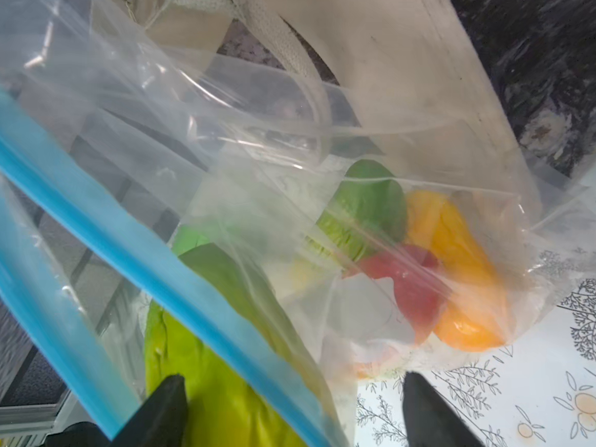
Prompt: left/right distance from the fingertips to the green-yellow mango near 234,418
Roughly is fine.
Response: Left: 13 millimetres

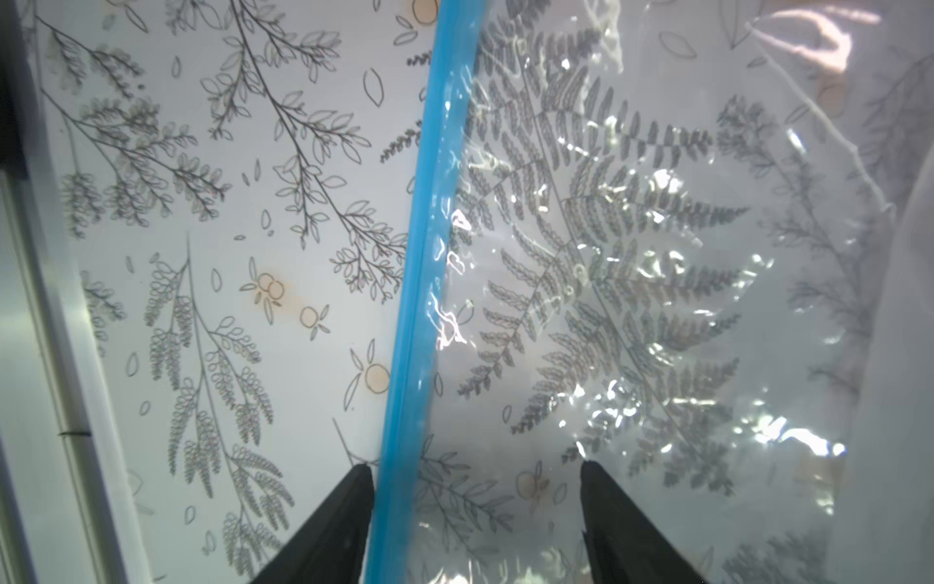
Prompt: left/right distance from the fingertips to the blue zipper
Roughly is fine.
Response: Left: 18 millimetres

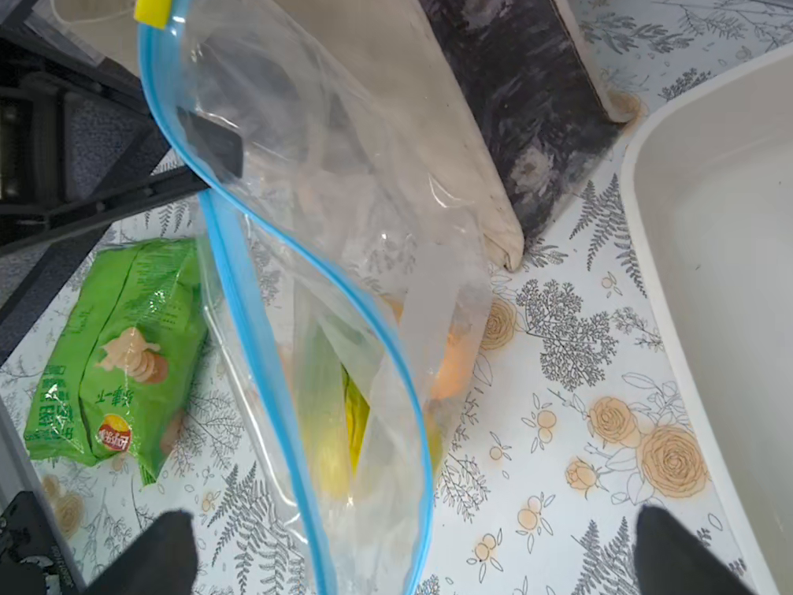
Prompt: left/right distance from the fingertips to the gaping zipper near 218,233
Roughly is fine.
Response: Left: 68 millimetres

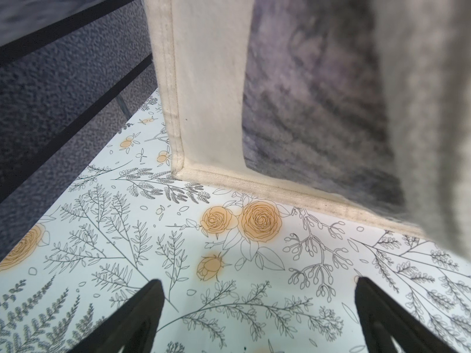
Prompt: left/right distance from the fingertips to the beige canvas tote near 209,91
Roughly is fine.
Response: Left: 31 millimetres

